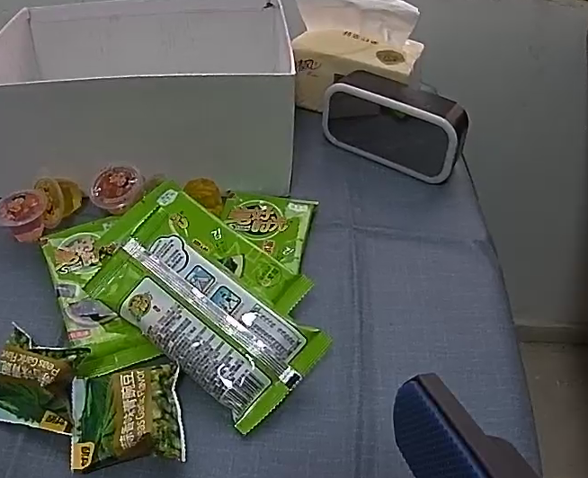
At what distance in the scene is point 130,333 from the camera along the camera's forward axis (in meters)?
0.353

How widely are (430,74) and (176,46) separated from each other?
14.90 inches

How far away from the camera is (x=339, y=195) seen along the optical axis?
0.499 meters

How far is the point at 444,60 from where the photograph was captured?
0.751m

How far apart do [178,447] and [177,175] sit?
245mm

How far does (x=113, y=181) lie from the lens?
17.49 inches

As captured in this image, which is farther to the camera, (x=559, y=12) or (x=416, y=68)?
(x=559, y=12)

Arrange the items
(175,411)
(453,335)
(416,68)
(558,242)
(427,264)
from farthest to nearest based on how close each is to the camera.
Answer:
(558,242)
(416,68)
(427,264)
(453,335)
(175,411)

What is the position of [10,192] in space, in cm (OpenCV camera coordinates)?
(-26.1, -4.3, 46.4)

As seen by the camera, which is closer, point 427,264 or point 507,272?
point 427,264

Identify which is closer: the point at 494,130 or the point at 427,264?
the point at 427,264

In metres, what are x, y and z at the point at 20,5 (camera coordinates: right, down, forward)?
(-0.394, -0.354, 0.698)

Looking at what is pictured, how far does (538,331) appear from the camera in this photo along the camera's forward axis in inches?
44.06

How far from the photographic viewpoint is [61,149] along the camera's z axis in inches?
17.17

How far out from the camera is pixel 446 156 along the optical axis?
0.497 metres

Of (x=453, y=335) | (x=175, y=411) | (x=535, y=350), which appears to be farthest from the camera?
(x=535, y=350)

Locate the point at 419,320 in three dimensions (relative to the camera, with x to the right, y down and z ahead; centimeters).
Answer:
(9.4, 5.9, 40.1)

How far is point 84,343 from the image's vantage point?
34.1 cm

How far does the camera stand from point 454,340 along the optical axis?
38.9cm

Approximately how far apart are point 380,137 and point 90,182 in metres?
0.275

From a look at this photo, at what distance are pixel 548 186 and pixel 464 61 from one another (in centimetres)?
28.5

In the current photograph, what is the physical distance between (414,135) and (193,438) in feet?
1.085

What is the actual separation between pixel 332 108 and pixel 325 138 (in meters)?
0.039
